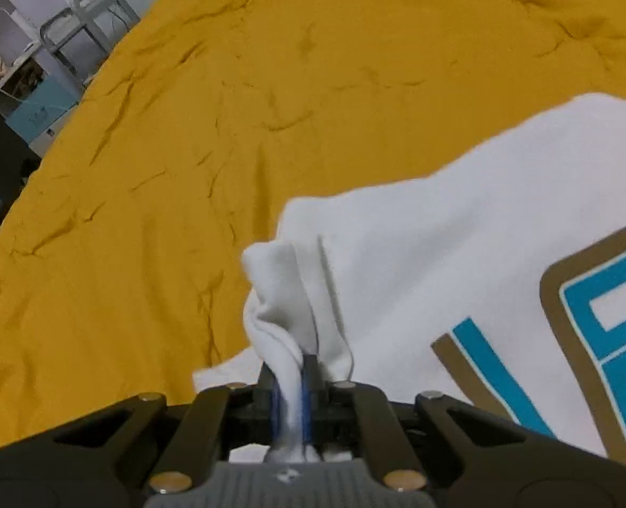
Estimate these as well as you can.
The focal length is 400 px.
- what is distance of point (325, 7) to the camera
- 0.498 m
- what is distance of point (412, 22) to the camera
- 0.370 m
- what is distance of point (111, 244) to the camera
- 0.337 m
